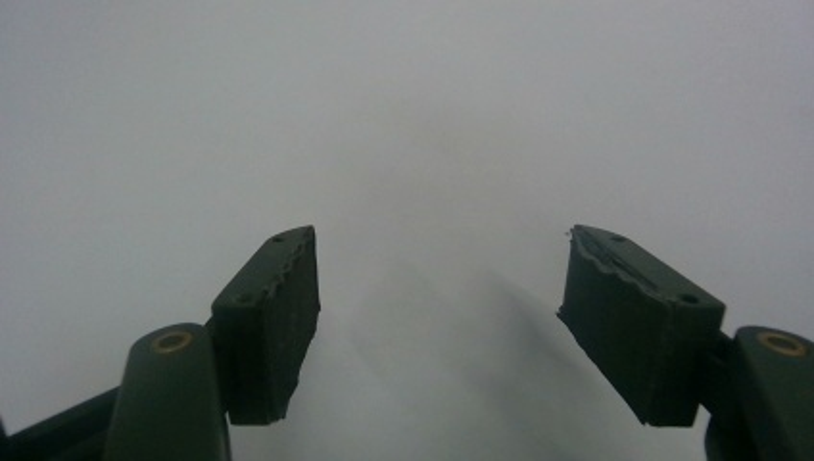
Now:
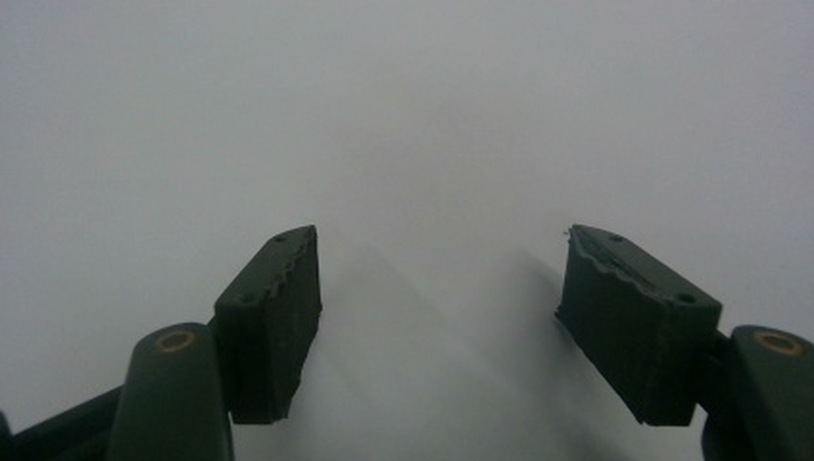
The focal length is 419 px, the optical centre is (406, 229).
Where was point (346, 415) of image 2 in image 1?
[329, 424]
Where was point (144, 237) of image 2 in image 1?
[142, 265]
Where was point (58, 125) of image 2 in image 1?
[62, 165]
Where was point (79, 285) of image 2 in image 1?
[82, 312]
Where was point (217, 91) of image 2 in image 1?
[209, 129]
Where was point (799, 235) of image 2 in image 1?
[737, 245]
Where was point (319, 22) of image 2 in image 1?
[302, 63]
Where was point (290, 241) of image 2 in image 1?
on the gripper
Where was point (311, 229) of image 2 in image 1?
on the gripper
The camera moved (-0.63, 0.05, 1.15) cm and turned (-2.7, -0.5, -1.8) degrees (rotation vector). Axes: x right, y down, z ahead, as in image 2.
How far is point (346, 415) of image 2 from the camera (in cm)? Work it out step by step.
Match in image 1: (329, 424)
Lens distortion: small
Without the rotation = (329, 424) rotated by (2.7, 0.5, 1.8) degrees = (329, 398)
Shift in x = 329 - 346 = -17 px
Pixels from centre = 329 - 406 = -77 px
Depth = (focal length * move right - pixels from centre * move ahead) / shift = (419 * (-0.63) - (-77) * 1.15) / (-17) = (-263.97 - (-88.55)) / (-17) = -175.42 / (-17) = 10.3 cm
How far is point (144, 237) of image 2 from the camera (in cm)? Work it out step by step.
Match in image 1: (142, 265)
Lens distortion: small
Without the rotation = (142, 265) rotated by (2.7, 0.5, 1.8) degrees = (147, 237)
Shift in x = 147 - 144 = 3 px, too small to triangulate
Depth by eye ~ 12.1 cm
